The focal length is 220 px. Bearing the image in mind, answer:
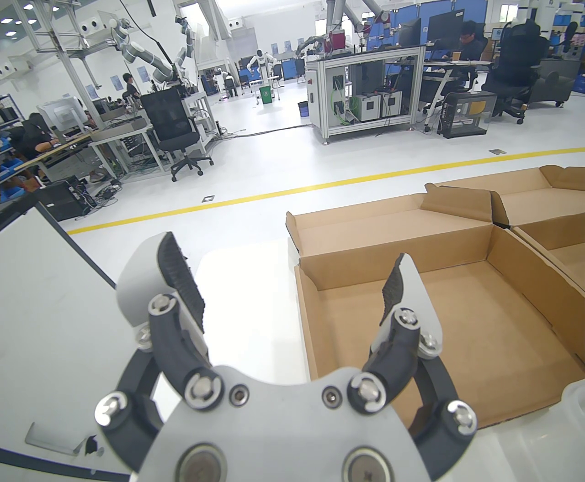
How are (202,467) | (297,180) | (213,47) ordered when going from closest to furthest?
(202,467) < (297,180) < (213,47)

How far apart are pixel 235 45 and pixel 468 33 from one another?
5059 mm

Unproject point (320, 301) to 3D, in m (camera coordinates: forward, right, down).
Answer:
(0.343, 0.056, 0.092)

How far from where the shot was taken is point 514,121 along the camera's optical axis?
255.3 centimetres

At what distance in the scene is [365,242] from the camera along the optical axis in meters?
0.354

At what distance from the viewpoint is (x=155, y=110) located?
2.789 m

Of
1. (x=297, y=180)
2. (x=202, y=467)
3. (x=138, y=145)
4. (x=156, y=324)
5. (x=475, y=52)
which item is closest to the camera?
(x=202, y=467)

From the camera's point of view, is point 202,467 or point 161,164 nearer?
point 202,467

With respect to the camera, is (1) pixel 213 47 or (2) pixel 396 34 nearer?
(2) pixel 396 34

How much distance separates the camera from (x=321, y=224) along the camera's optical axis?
54.3 centimetres

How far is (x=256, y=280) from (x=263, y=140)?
11.671 ft

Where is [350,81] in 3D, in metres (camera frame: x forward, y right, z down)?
(2.848, 0.883, -2.187)

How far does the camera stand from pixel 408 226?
0.381m

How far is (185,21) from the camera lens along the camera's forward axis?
122.66 inches

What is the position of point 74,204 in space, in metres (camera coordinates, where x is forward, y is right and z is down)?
(2.592, -2.642, -0.485)

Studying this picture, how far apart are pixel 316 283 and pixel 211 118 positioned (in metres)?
4.735

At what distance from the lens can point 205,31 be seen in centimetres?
461.0

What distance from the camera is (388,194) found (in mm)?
1812

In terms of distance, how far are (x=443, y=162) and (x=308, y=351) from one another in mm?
2537

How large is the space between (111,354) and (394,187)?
6.806 ft

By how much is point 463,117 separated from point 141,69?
542.8cm

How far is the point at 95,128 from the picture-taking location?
3.369 m

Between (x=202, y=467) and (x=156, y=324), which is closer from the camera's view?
(x=202, y=467)
